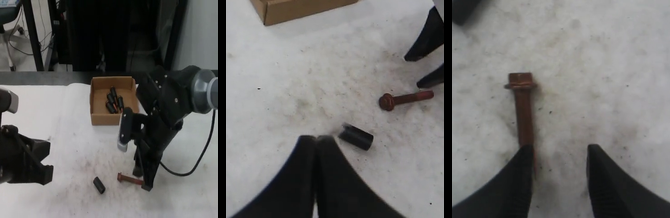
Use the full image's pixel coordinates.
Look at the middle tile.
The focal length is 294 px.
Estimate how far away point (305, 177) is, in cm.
8.4
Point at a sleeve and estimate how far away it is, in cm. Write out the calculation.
Pixel: (356, 137)
Endpoints: (342, 130), (371, 144)
Apparent size = √((371 − 342)² + (144 − 130)²) = 32 px
Physical size ≈ 3.2 cm
Distance = focal length × physical size ÷ apparent size = 294 × 3.2 ÷ 32 = 29.4 cm
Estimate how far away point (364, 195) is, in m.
0.075
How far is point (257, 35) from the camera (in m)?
0.368
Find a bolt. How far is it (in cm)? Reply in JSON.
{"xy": [404, 99], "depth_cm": 34.5}
